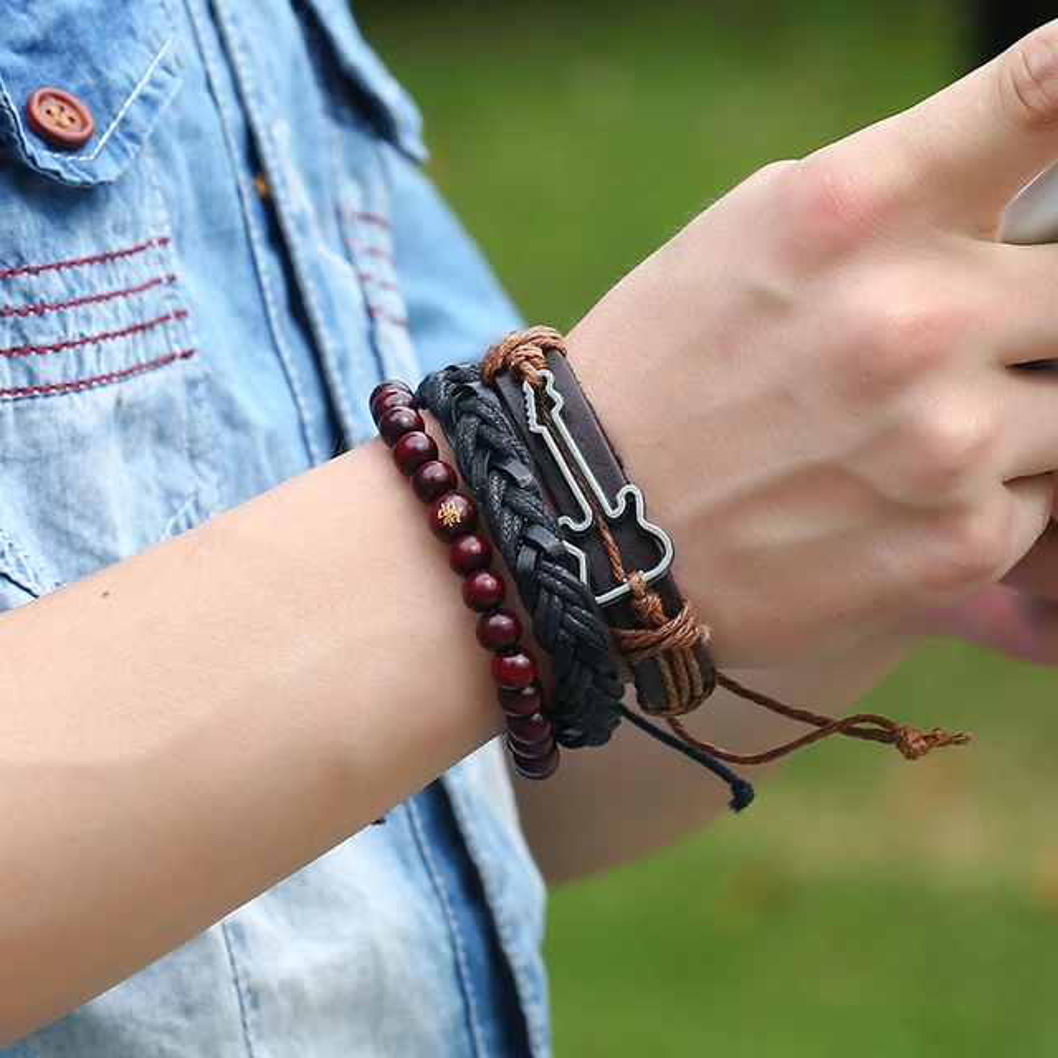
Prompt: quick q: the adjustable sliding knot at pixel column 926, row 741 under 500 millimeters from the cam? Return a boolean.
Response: True

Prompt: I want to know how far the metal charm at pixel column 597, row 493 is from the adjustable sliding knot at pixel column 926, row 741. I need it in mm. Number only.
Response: 79

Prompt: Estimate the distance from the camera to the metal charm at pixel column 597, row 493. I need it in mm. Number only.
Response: 353

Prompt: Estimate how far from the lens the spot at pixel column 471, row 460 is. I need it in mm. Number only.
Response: 356

